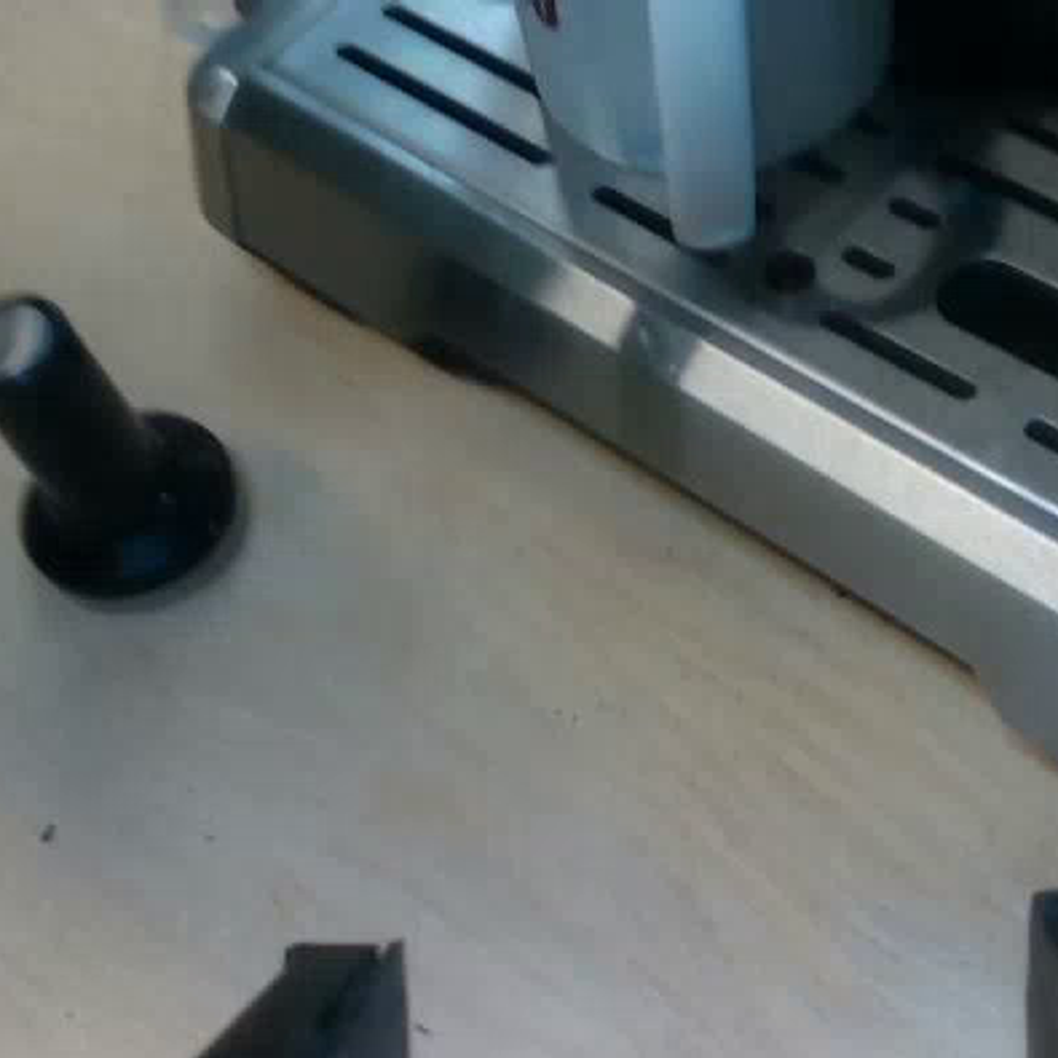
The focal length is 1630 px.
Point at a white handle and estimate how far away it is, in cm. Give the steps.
Position in the image: (703, 73)
Edges: (662, 125), (750, 121)
Span in pixels = √((750 - 662)² + (125 - 121)²) = 88 px
Actual span ≈ 1.6 cm
Depth = focal length × actual span / span in pixels = 1630 × 1.6 / 88 = 29.6 cm
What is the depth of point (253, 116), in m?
0.37
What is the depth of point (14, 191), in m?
0.45
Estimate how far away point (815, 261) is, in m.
0.34
